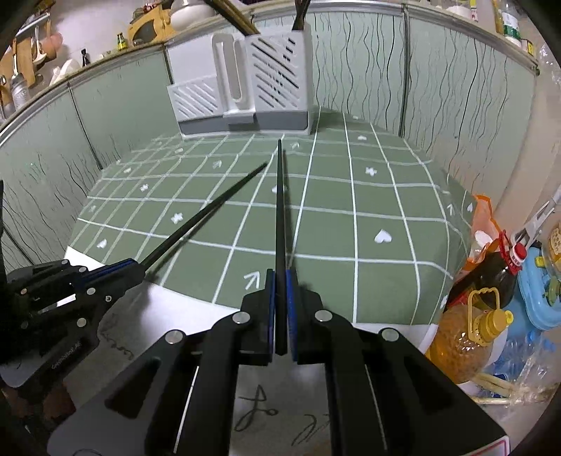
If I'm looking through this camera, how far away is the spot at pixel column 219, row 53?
Maybe 235 mm.
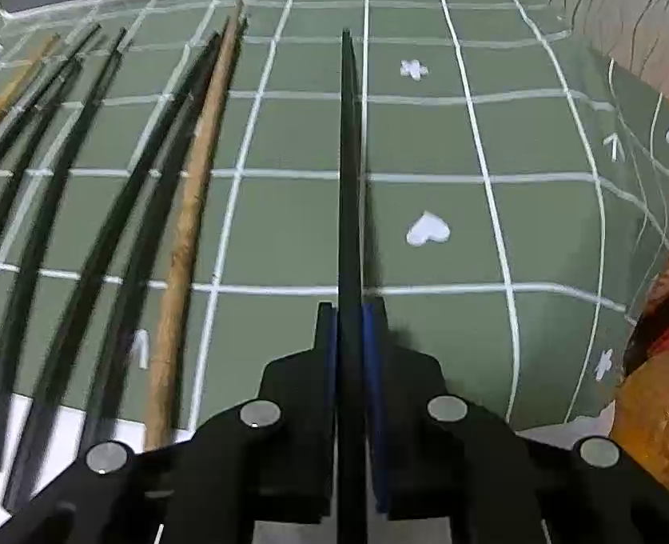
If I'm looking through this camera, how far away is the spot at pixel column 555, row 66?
Maybe 209 mm.
